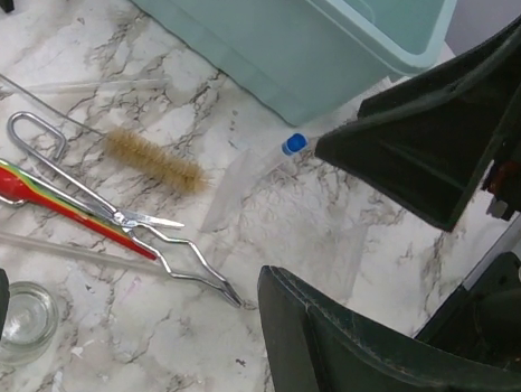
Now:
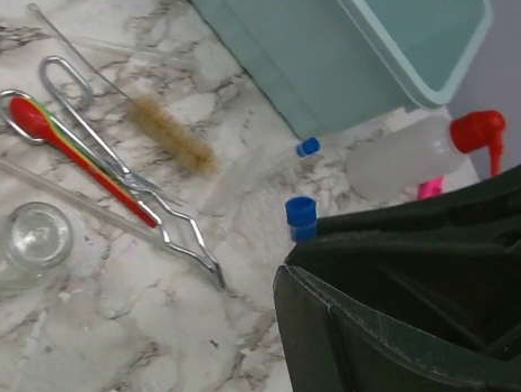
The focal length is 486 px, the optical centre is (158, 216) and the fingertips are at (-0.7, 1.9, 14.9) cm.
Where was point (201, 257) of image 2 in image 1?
[207, 278]
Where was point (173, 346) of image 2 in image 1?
[198, 374]
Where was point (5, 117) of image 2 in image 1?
out of view
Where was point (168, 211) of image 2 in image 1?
[164, 240]
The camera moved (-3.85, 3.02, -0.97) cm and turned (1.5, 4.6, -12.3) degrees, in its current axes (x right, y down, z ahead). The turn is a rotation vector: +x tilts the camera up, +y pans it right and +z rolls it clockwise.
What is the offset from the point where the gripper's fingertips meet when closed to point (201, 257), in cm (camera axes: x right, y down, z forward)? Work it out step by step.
In image 1: (207, 278)
Lens distortion: small
Corrected for the turn = (207, 278) rotated by (-1.5, -4.6, 12.3) degrees = (153, 295)
Disparity in x = 153 - 201 = -48 px
Pixels from centre = 153 - 158 = -5 px
Depth = (focal length × move right - pixels from centre × move ahead) / disparity = (486 × (-3.85) - (-5) × (-0.97)) / (-48) = (-1871.1 - 4.85) / (-48) = -1875.95 / (-48) = 39.1 cm
Right of the camera = (x - centre x) × depth / focal length = (201 - 158) × 39.1 / 486 = 3.5 cm
Down from the camera = (y - centre y) × depth / focal length = (257 - 216) × 39.1 / 486 = 3.3 cm
Offset = (right, down, depth) - fingertips = (3.5, 3.3, 39.1) - (-0.7, 1.9, 14.9) = (4.2, 1.4, 24.2) cm
Between the fingers? no
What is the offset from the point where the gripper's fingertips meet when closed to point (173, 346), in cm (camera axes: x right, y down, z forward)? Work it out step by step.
In image 1: (198, 374)
Lens distortion: small
Corrected for the turn = (198, 374) rotated by (-1.5, -4.6, 12.3) degrees = (123, 389)
Disparity in x = 123 - 173 = -50 px
Pixels from centre = 123 - 158 = -35 px
Depth = (focal length × move right - pixels from centre × move ahead) / disparity = (486 × (-3.85) - (-35) × (-0.97)) / (-50) = (-1871.1 - 33.95) / (-50) = -1905.05 / (-50) = 38.1 cm
Right of the camera = (x - centre x) × depth / focal length = (173 - 158) × 38.1 / 486 = 1.2 cm
Down from the camera = (y - centre y) × depth / focal length = (346 - 216) × 38.1 / 486 = 10.2 cm
Offset = (right, down, depth) - fingertips = (1.2, 10.2, 38.1) - (-0.7, 1.9, 14.9) = (1.9, 8.3, 23.2) cm
Between the fingers? no
